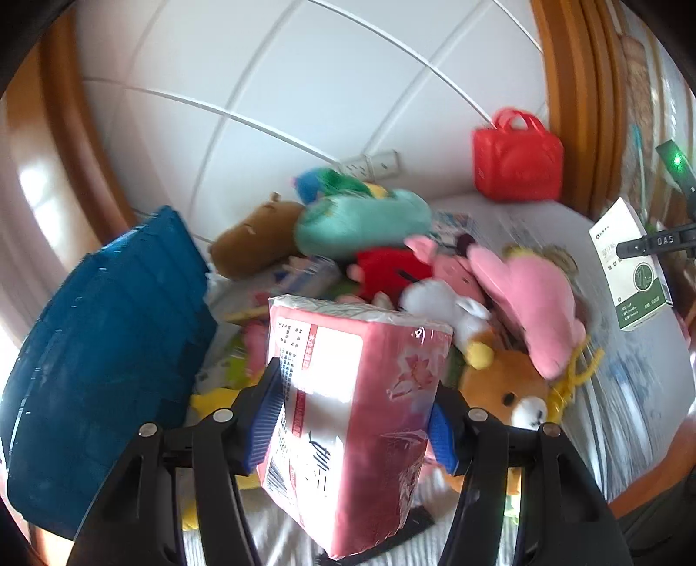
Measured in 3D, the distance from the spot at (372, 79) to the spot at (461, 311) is 680 millimeters.
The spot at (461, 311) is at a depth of 302 millimeters.
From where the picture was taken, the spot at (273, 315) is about 123 millimeters away.
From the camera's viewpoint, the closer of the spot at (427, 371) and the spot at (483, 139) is the spot at (427, 371).
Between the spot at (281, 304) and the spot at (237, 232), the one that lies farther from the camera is the spot at (237, 232).
